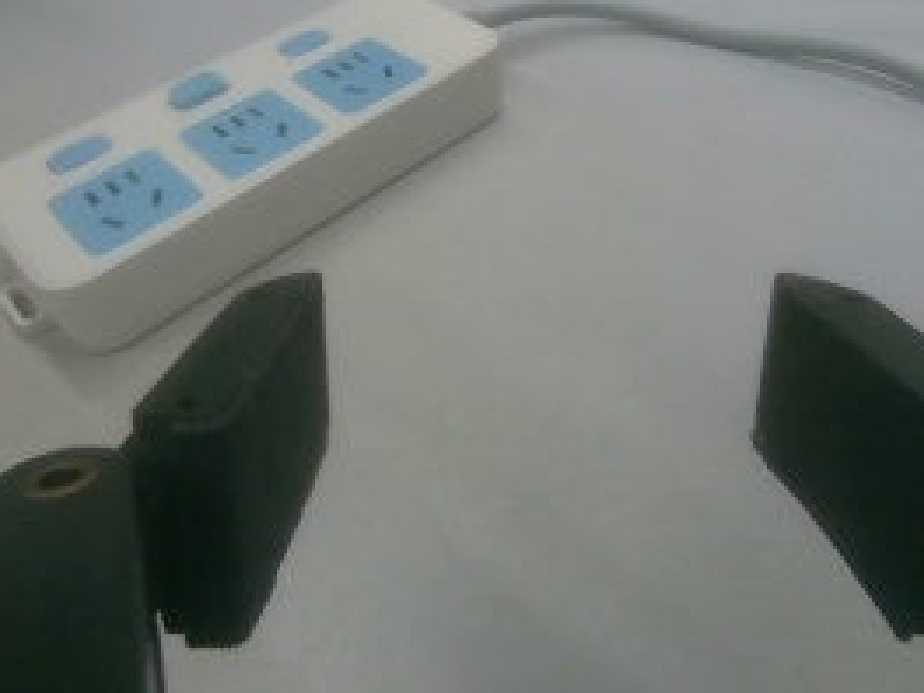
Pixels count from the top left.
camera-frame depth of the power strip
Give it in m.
0.214
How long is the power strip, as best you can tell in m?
0.162
